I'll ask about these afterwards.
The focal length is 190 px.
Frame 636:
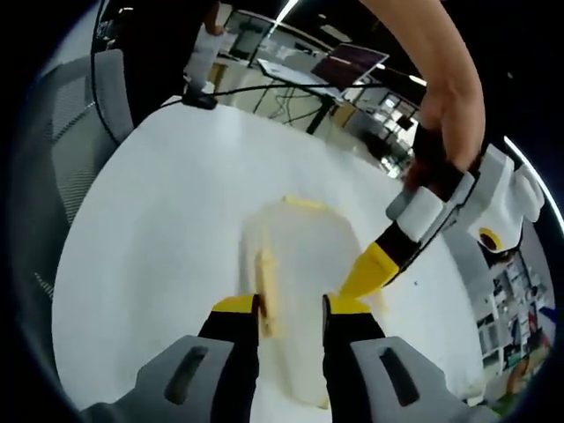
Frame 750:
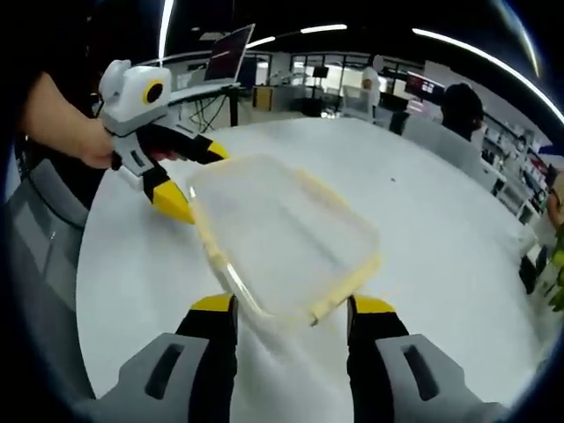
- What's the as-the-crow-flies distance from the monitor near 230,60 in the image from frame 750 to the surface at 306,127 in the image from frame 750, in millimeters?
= 393
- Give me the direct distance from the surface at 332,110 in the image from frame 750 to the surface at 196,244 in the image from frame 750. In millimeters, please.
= 5164
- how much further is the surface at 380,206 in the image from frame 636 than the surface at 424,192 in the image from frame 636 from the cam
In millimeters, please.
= 374
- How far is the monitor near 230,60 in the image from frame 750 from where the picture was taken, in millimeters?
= 477
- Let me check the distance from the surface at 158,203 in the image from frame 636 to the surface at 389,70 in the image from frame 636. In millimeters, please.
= 6233
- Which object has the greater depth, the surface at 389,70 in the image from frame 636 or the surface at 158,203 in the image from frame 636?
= surface at 389,70 in the image from frame 636
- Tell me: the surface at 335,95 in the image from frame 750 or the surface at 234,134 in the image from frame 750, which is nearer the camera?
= surface at 234,134 in the image from frame 750
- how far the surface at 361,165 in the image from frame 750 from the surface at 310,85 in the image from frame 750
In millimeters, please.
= 5328
